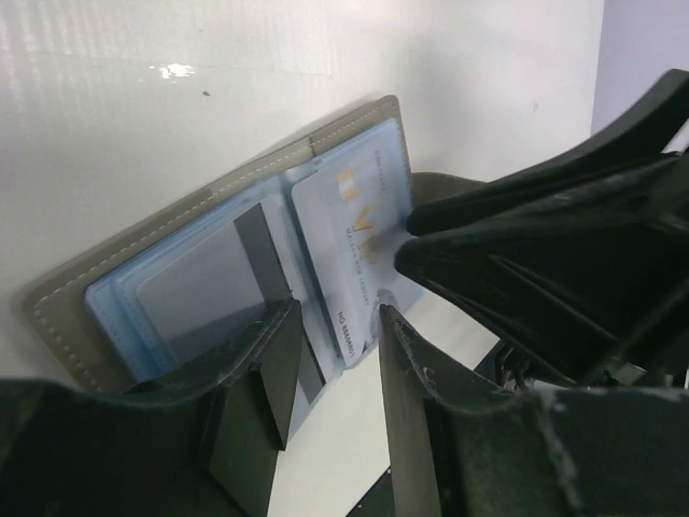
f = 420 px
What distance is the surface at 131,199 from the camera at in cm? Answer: 11.3 centimeters.
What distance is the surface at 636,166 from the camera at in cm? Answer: 15.7 centimeters.
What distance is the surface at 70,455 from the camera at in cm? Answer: 3.6 centimeters.
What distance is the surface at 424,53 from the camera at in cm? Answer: 22.0 centimeters.
